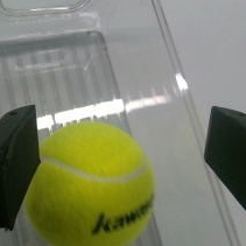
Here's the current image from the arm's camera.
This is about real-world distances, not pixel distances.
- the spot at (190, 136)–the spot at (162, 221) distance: 6.8 cm.
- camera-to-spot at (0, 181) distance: 6.4 cm.
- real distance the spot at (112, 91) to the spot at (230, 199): 12.5 cm.
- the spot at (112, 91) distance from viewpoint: 19.5 cm.
